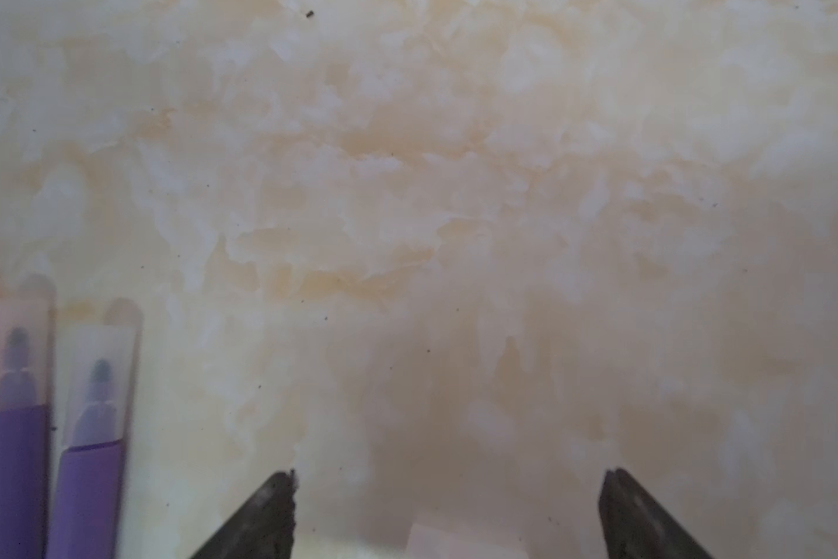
1. How much jaw opening does the pen cap at pixel x=97, y=391 require?
2.0cm
